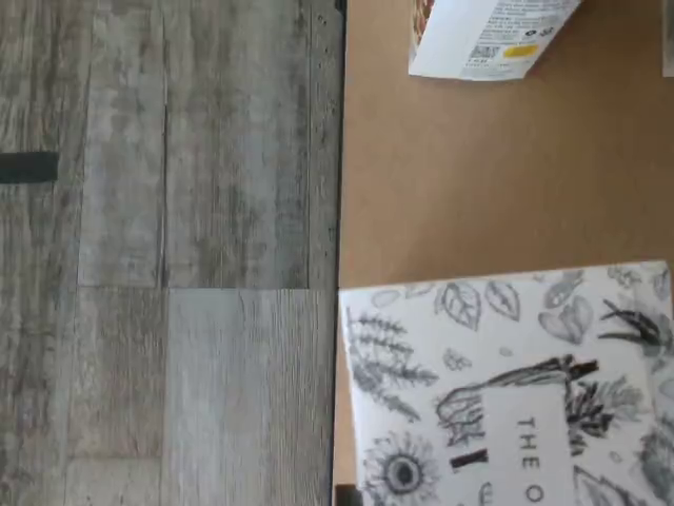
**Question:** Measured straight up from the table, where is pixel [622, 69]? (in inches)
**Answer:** 0.0

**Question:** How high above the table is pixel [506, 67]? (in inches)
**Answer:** 0.7

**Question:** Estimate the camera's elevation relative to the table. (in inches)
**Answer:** 12.1

